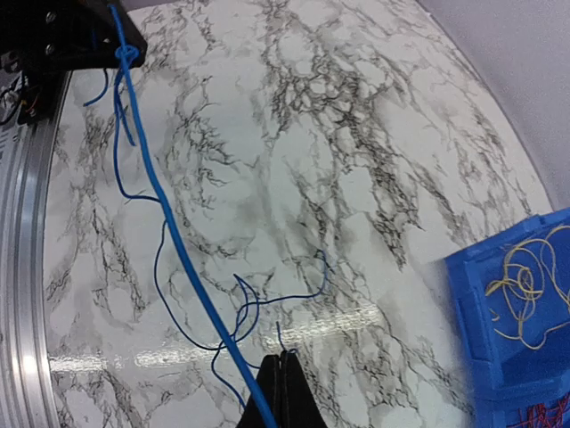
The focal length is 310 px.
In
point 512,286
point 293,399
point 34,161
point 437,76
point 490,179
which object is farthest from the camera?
point 437,76

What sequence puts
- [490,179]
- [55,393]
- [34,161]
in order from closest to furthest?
1. [55,393]
2. [34,161]
3. [490,179]

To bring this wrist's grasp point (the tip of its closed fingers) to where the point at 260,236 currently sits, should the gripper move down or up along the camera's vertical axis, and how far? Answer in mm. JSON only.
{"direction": "up", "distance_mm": 27}

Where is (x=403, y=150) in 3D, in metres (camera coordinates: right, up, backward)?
(0.158, 0.078, -0.361)

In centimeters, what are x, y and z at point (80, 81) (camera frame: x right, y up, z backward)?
(-30.1, 19.9, -37.4)

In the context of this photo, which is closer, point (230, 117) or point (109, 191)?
point (109, 191)

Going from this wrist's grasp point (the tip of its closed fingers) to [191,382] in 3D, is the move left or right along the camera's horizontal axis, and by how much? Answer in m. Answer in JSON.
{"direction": "left", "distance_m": 0.080}

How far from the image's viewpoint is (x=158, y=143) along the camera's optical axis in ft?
1.11

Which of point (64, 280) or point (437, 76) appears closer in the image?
point (64, 280)

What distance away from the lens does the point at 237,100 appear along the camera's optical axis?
0.37m

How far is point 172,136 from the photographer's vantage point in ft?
1.12

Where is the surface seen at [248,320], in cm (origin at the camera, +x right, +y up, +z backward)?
(-2.7, -9.9, -27.0)

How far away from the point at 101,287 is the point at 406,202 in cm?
34.1

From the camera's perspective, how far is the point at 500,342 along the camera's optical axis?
0.27 m

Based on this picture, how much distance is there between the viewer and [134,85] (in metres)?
0.37

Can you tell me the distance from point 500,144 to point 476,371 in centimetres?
34.6

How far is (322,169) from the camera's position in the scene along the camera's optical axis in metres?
0.34

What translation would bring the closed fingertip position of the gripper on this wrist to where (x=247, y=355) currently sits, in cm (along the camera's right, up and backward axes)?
(-2.9, -7.8, -16.4)

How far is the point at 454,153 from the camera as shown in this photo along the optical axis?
0.37 meters

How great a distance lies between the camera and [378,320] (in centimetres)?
27.8

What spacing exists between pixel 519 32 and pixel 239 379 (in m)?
0.65

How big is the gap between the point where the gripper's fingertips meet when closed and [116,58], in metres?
0.17

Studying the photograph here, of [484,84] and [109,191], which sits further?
[484,84]

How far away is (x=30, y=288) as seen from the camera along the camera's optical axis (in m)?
0.26

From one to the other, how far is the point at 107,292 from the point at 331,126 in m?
0.32

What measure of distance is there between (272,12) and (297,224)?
390 mm

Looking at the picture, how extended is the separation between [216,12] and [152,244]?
0.41 meters
